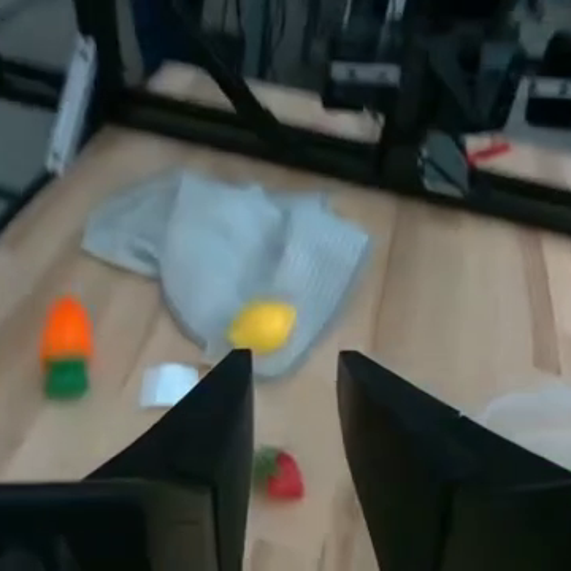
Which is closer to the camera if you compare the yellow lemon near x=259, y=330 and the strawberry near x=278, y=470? The strawberry
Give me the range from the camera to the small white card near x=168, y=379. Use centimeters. 40.8 centimeters
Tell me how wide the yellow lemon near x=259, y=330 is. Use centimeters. 4.8 centimeters
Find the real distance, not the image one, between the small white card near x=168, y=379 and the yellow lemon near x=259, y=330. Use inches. 3.2 inches
